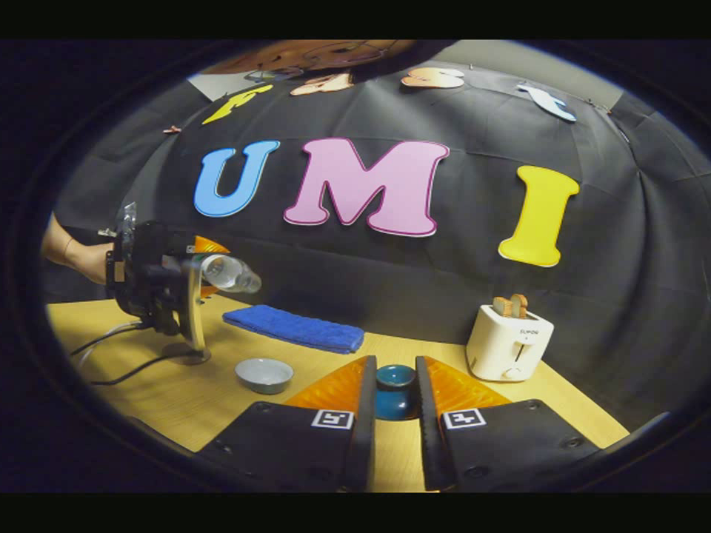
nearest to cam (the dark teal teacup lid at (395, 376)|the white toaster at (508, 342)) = The dark teal teacup lid
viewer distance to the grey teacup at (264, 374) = 28.6 centimetres
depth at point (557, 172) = 33.2 centimetres
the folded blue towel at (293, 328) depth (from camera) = 50.5 centimetres
